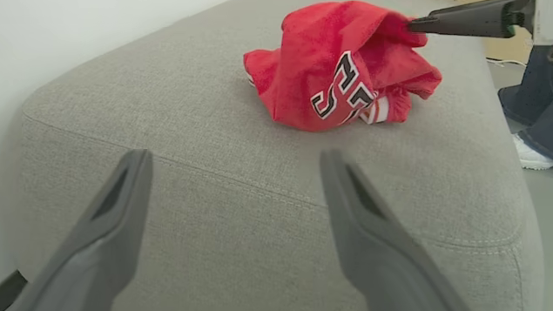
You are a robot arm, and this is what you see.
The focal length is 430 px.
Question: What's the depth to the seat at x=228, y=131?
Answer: approximately 37.5 cm

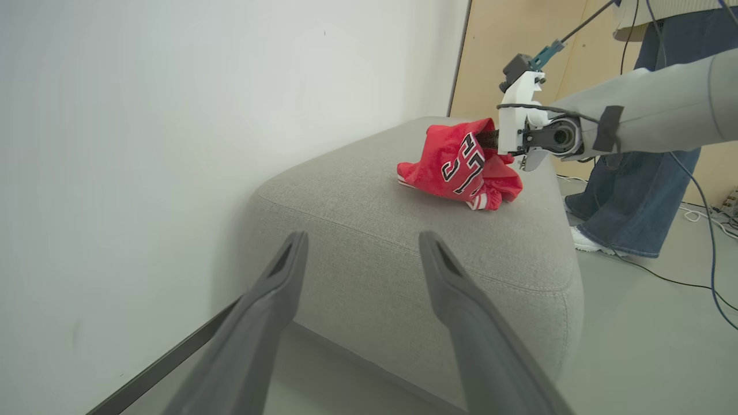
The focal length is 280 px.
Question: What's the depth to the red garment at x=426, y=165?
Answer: approximately 37.4 cm

